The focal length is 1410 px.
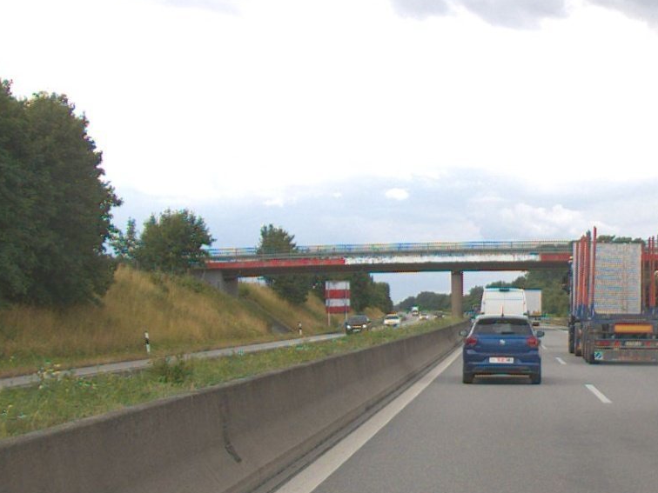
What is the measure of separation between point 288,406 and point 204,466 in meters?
4.52

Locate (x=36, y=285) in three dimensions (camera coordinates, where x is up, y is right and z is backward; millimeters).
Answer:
(-1786, -13438, -68070)

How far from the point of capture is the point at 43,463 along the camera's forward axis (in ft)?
24.9

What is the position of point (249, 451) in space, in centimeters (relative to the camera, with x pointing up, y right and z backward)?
(-175, -70, -1273)

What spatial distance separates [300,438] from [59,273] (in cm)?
5401

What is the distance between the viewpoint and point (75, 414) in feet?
32.7

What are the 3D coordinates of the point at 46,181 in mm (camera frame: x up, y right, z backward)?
(2709, -12373, -65106)

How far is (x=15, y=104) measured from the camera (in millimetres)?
62603

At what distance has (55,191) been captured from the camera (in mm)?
64962

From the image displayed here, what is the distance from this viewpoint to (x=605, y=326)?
40303 mm

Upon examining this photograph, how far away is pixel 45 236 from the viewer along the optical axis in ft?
218

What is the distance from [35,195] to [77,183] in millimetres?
8102

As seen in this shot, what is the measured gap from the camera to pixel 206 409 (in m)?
11.5

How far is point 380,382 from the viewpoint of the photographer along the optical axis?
24894 millimetres

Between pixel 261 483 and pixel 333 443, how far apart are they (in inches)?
170

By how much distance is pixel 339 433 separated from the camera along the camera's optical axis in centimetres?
1785

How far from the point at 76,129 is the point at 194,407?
195ft
